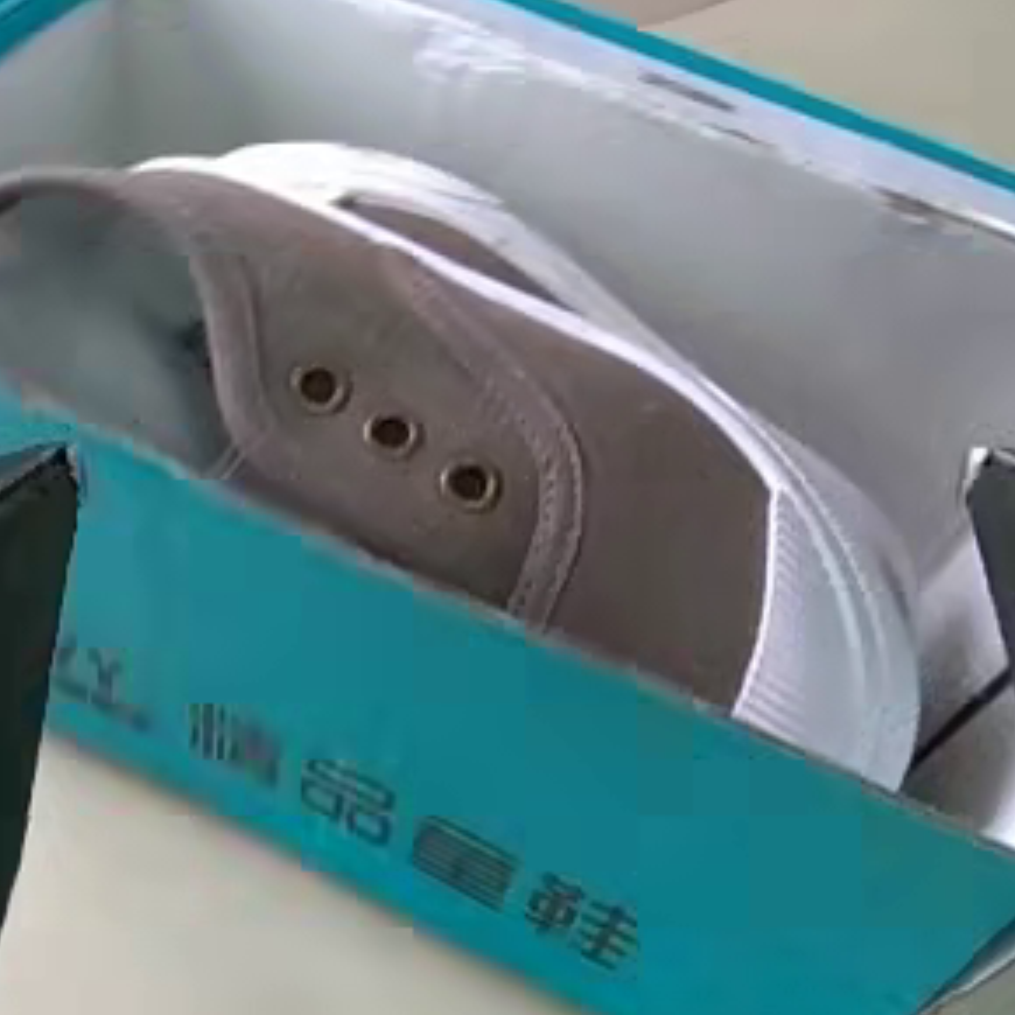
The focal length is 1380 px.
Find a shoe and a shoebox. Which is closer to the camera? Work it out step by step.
Shoe: at (330, 327), depth ≈ 19.7 cm
Shoebox: at (757, 911), depth ≈ 17.0 cm
Depths: 17.0 < 19.7
Closer to the camera: shoebox
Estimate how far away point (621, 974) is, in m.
0.194
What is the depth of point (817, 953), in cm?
17.0
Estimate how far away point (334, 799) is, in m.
0.199
